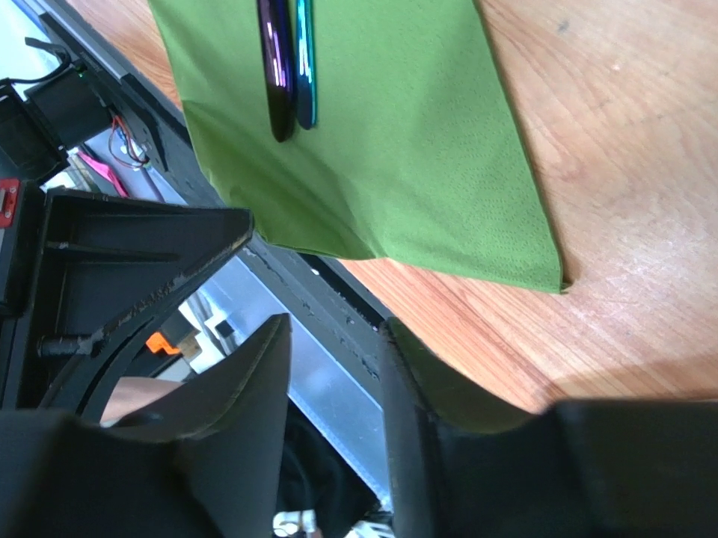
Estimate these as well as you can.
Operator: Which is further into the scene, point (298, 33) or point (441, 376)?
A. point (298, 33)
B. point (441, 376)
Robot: A
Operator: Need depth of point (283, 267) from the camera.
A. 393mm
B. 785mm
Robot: A
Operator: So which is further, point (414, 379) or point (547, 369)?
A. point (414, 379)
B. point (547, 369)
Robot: B
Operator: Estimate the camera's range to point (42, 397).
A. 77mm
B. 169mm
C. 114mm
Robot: B
